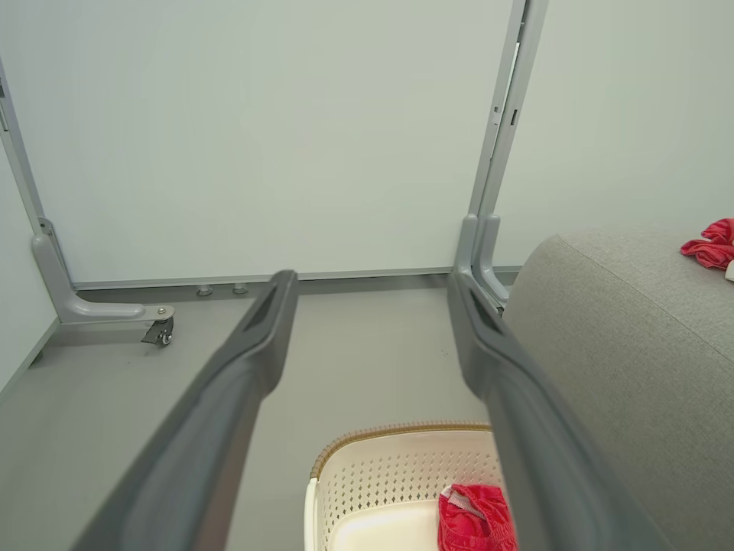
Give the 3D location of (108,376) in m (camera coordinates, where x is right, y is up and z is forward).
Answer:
(-0.505, -0.197, 0.720)

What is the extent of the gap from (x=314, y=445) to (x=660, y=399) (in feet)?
1.63

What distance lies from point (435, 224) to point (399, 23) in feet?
1.50

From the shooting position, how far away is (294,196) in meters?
0.85

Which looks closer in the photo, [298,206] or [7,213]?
[7,213]

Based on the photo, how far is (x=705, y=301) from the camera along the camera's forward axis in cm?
46.4

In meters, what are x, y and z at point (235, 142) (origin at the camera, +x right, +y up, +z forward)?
(-0.270, 0.273, 0.759)

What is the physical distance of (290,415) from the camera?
686mm

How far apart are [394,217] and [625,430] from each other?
623 millimetres

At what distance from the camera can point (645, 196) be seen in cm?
107.4

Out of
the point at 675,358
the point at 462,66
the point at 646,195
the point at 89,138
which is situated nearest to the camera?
the point at 675,358

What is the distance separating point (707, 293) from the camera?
47.5 cm

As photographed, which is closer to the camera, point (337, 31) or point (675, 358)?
point (675, 358)

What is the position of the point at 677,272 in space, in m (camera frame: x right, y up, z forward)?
(0.433, 0.005, 0.520)

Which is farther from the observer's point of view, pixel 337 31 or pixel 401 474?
pixel 337 31

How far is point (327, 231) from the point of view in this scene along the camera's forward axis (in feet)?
2.99

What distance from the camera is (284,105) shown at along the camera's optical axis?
0.75 m

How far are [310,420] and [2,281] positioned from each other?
55.0cm

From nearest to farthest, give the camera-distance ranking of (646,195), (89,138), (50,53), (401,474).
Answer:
(401,474) → (50,53) → (89,138) → (646,195)

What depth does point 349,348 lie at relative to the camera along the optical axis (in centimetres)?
84.5

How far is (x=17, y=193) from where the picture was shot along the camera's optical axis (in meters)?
0.60

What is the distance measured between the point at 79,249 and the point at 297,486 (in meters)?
0.67

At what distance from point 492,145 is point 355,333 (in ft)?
1.83
